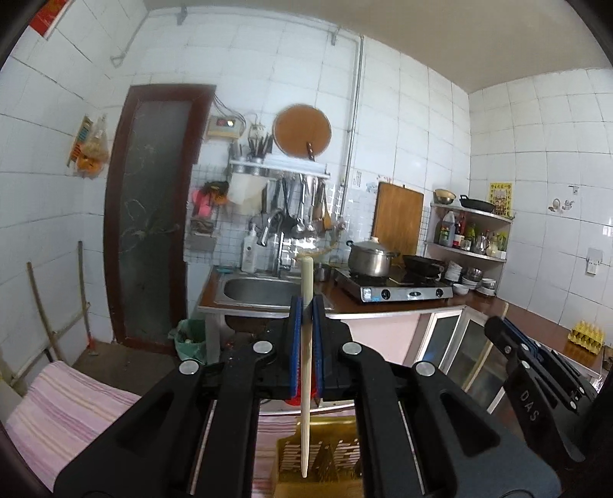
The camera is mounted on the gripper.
<question>What is the depth value of point [422, 89]?</question>
<answer>Looks like 1.55 metres.</answer>
<question>What is the depth value of point [131, 315]?</question>
<answer>Looks like 1.31 metres.</answer>
<question>What is the depth value of point [259, 258]?</question>
<answer>Looks like 1.39 metres.</answer>
<question>What is the depth value of point [214, 142]?</question>
<answer>Looks like 1.25 metres.</answer>
<question>What is the depth value of point [180, 233]?</question>
<answer>Looks like 1.31 metres.</answer>
<question>What is the depth value of point [383, 254]?</question>
<answer>Looks like 1.19 metres.</answer>
<question>Guess how far point [315, 185] is from the lens.</question>
<answer>It's about 1.42 metres away.</answer>
<question>Report the point-to-point distance between point [315, 185] and point [131, 315].</question>
<answer>They're about 1.58 metres apart.</answer>
